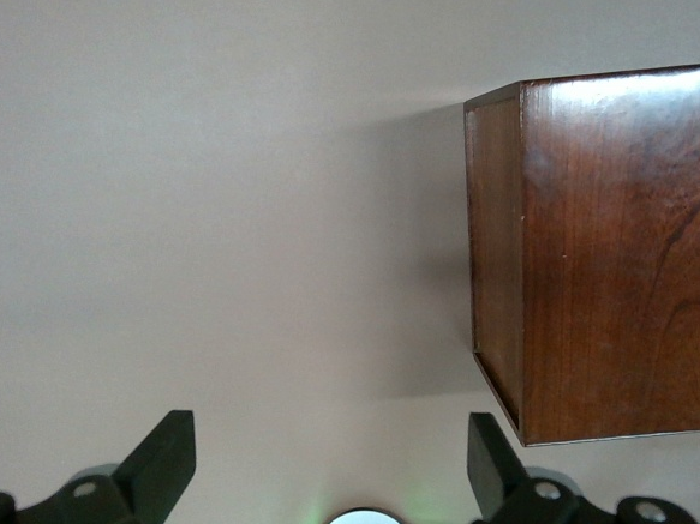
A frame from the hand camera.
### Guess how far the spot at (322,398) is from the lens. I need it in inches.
It's about 27.3 in away.

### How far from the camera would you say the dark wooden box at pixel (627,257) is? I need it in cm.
Close to 41.2 cm.

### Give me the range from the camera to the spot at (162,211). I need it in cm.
The spot at (162,211) sits about 62.8 cm away.

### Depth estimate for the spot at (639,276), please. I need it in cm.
I'd say 41.6 cm.

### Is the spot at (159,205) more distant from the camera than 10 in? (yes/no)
yes

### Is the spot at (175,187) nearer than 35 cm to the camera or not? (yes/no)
no

